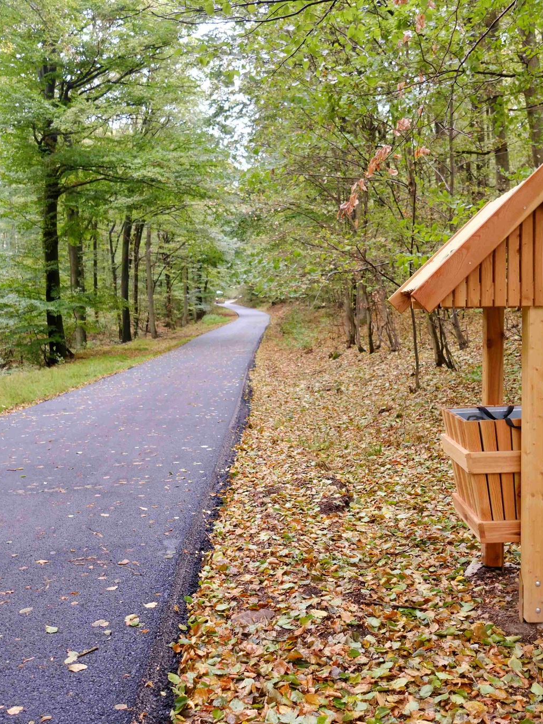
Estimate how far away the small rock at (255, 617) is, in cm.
384.4
